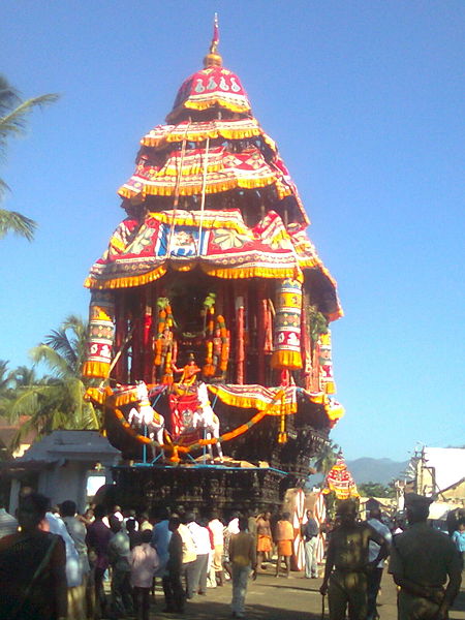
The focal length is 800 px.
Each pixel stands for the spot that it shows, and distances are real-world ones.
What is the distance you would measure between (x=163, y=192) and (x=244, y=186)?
2634mm

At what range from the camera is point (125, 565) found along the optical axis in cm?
1064

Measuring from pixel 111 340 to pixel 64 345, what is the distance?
9254 millimetres

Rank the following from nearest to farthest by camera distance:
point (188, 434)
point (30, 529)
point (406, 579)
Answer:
point (30, 529)
point (406, 579)
point (188, 434)

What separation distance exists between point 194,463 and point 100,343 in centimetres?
473

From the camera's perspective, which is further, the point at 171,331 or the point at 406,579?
the point at 171,331

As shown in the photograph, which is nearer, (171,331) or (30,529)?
(30,529)

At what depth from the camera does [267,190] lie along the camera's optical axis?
25.6 metres

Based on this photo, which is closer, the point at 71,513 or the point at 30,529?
the point at 30,529

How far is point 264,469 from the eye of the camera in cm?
2150

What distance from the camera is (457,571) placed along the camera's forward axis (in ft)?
19.8

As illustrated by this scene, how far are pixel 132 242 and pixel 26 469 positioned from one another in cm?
925

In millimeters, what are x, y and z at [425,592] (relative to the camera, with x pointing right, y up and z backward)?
(1446, -2120, -5973)

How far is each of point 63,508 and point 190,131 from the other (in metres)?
19.4

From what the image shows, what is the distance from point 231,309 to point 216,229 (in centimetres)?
242

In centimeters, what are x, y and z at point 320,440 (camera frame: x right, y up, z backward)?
(296, -438, -2666)

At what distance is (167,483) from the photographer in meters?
22.0

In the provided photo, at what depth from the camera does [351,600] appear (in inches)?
287

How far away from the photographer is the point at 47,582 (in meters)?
4.51

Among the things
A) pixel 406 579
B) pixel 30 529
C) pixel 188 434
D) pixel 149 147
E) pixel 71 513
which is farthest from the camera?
pixel 149 147

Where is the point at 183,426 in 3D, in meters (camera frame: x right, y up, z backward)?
(-1.34, -3.17, -21.73)

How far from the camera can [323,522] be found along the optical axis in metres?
26.6

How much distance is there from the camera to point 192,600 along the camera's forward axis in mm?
13500
